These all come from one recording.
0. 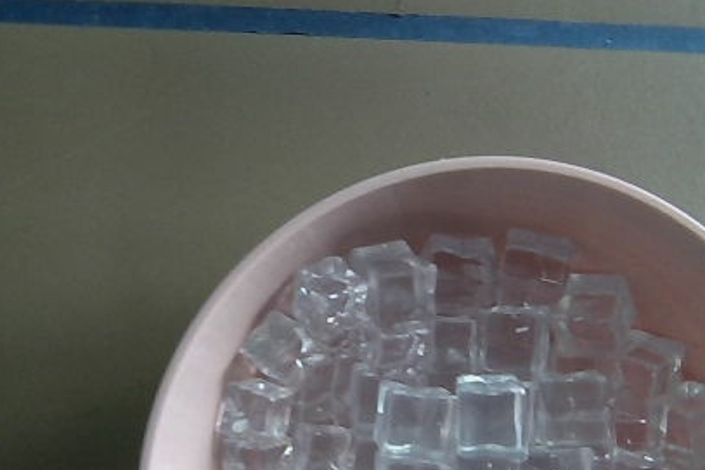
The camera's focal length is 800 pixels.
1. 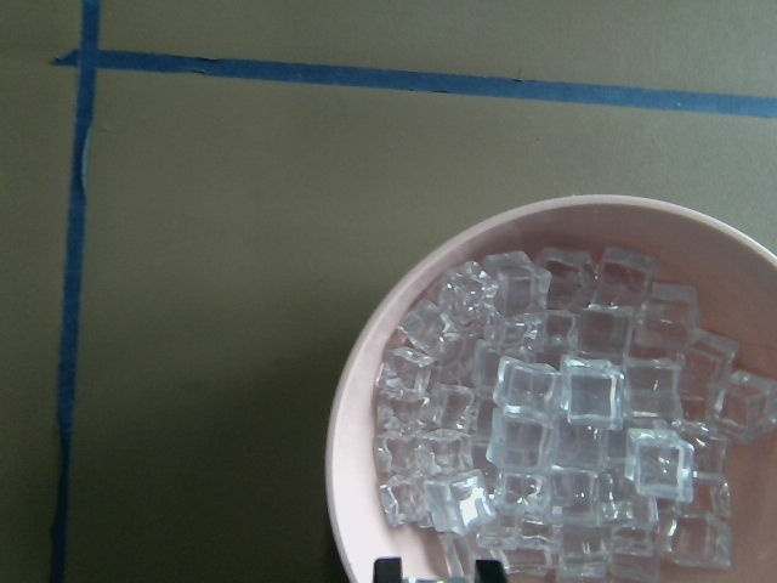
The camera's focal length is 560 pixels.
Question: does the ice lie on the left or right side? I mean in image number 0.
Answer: Right

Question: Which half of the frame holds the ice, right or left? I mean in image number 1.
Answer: Right

